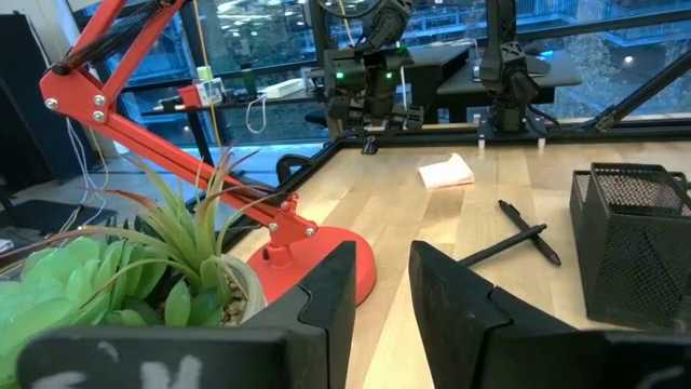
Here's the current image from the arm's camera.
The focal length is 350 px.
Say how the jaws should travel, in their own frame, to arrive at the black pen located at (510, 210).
20.1 centimetres right / 11.7 centimetres down / 33.0 centimetres forward
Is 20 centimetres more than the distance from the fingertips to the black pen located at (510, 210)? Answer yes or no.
No
